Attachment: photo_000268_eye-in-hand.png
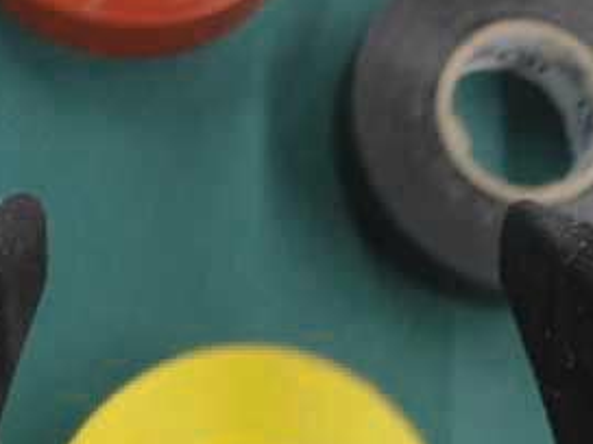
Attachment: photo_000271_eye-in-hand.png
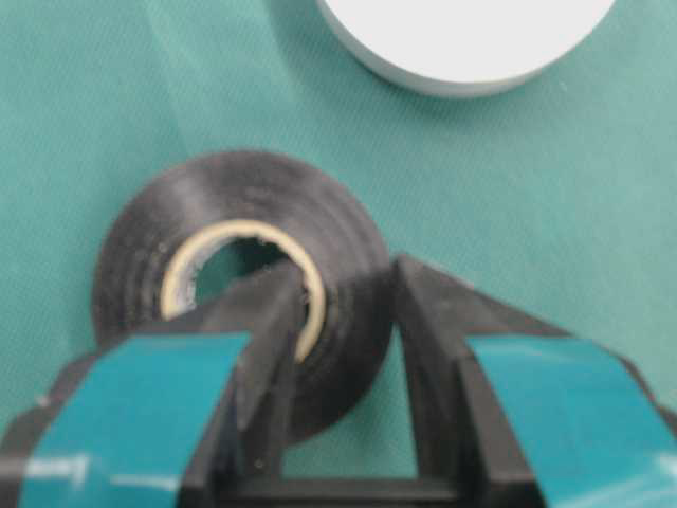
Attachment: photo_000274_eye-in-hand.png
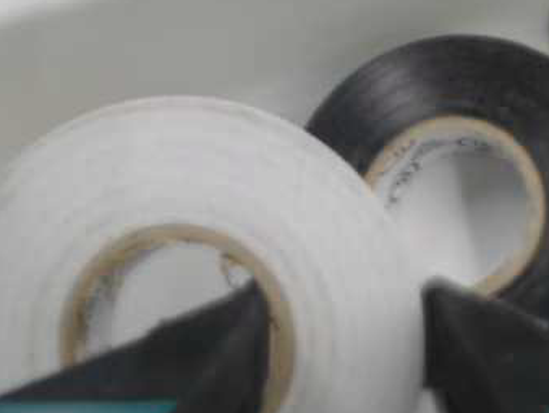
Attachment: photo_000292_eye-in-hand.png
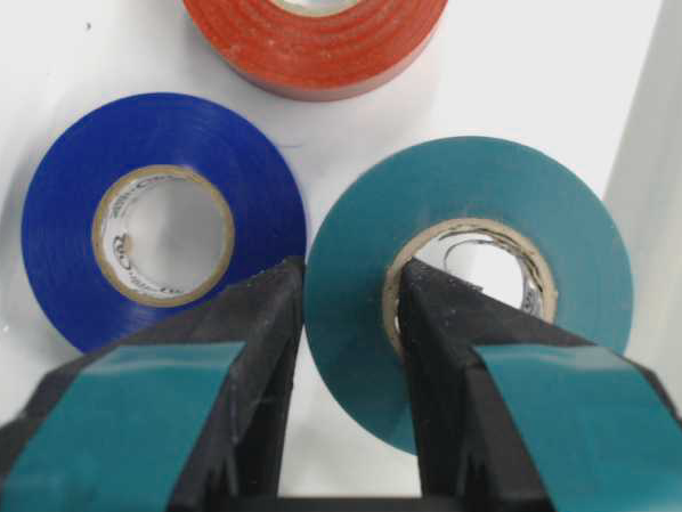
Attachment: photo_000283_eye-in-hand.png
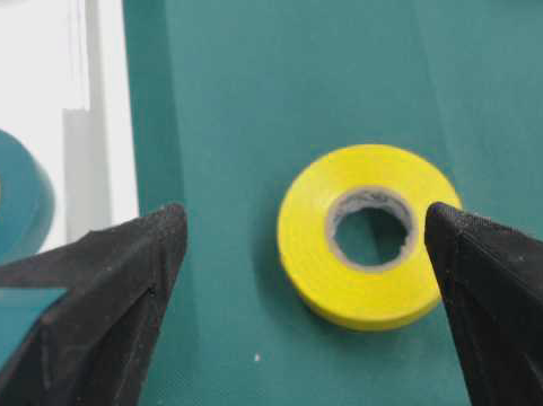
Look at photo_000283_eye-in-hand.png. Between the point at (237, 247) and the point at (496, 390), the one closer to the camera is the point at (496, 390).
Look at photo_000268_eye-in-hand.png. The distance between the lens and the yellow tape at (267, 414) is 244mm.
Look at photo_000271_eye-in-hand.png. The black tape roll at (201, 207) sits 158mm from the camera.
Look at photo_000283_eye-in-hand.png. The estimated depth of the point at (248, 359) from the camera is 285mm.
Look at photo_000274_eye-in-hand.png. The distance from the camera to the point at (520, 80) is 195mm.
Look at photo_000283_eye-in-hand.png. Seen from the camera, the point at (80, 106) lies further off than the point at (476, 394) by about 201mm.
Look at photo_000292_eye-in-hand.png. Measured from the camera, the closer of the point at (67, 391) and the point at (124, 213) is the point at (67, 391).
